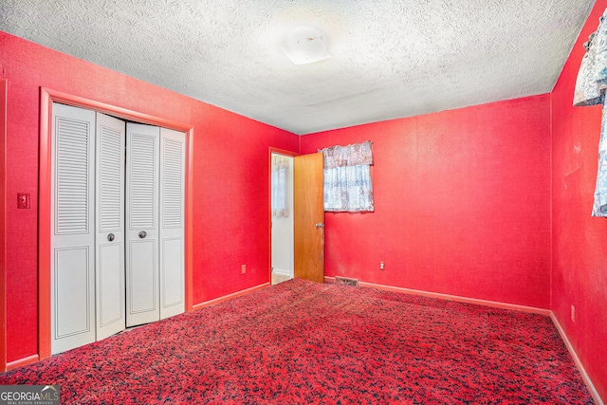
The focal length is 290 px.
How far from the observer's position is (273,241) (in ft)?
17.9

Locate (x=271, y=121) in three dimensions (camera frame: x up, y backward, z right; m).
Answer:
(1.19, -4.29, -0.47)

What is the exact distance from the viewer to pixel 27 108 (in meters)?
2.14

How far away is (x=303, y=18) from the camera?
1885mm

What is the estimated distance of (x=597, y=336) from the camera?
176 cm

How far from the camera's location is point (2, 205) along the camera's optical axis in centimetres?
201

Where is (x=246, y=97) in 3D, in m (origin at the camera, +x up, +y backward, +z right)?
(1.19, -3.28, -0.65)

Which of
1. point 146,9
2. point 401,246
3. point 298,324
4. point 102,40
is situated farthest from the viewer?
point 401,246

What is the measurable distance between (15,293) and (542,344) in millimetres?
4085

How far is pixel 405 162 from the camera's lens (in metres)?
4.05

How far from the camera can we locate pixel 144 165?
9.81ft

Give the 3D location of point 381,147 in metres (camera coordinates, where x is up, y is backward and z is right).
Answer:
(0.81, -4.24, 1.15)

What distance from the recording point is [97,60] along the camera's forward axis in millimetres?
2424

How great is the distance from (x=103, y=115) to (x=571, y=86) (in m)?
3.97

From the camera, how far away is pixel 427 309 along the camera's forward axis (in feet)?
10.5

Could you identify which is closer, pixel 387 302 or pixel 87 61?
pixel 87 61

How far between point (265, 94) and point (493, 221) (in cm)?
305

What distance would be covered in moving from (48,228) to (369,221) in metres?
3.62

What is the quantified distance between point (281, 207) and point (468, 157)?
305cm

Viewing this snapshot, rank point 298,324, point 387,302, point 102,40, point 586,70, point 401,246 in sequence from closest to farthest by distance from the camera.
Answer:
point 586,70
point 102,40
point 298,324
point 387,302
point 401,246

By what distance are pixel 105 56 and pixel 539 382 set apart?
13.0 feet

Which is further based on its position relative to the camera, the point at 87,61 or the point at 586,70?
the point at 87,61

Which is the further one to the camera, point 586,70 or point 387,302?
point 387,302
